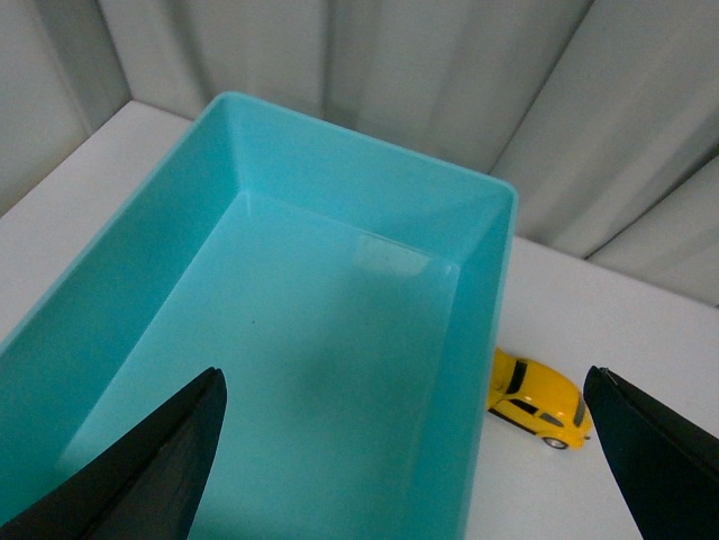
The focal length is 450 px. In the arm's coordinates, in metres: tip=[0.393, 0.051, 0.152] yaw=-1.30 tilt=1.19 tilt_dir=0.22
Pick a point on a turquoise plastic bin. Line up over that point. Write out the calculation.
Turquoise plastic bin: at (303, 255)
Spot straight below the gripper: (314, 531)
Offset right in the image ≈ -0.024 m
Offset up in the image ≈ 0.215 m
Image right, in the arm's axes = (cos(yaw), sin(yaw)) = (cos(-1.30), sin(-1.30)) = (0.267, -0.964)
Image up, in the arm's axes = (-sin(yaw), cos(yaw)) = (0.964, 0.267)
Move = offset right * image right + offset up * image up = -0.024 * (0.267, -0.964) + 0.215 * (0.964, 0.267) = (0.201, 0.081) m
New position = tip + move = (0.393, 0.051) + (0.201, 0.081) = (0.594, 0.132) m
Distance to move = sqrt(0.201^2 + 0.081^2) = 0.217 m
Already lined up (within 0.02 m)? 0.217 >= 0.02, so no
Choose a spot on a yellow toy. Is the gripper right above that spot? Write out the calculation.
Yellow toy: at (533, 396)
Spot straight below the gripper: (314, 531)
Offset right in the image ≈ 0.147 m
Offset up in the image ≈ 0.083 m
Image right, in the arm's axes = (cos(yaw), sin(yaw)) = (cos(-1.30), sin(-1.30)) = (0.267, -0.964)
Image up, in the arm's axes = (-sin(yaw), cos(yaw)) = (0.964, 0.267)
Move = offset right * image right + offset up * image up = 0.147 * (0.267, -0.964) + 0.083 * (0.964, 0.267) = (0.119, -0.120) m
New position = tip + move = (0.393, 0.051) + (0.119, -0.120) = (0.512, -0.069) m
Distance to move = sqrt(0.119^2 + (-0.120)^2) = 0.169 m
Lined up (within 0.02 m)? 0.169 >= 0.02, so no
